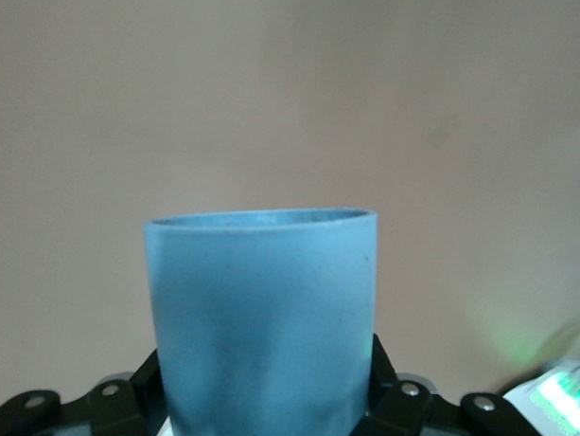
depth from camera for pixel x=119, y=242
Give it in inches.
17.2 inches from the camera.
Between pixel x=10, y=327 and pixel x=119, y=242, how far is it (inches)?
Best guess: 7.6 inches.
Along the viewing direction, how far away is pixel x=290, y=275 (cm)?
It's 8.9 centimetres away.
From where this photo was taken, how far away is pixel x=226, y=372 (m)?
About 0.095 metres from the camera.
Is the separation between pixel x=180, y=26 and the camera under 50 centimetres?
yes
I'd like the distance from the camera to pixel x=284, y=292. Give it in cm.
9.0 centimetres, roughly.
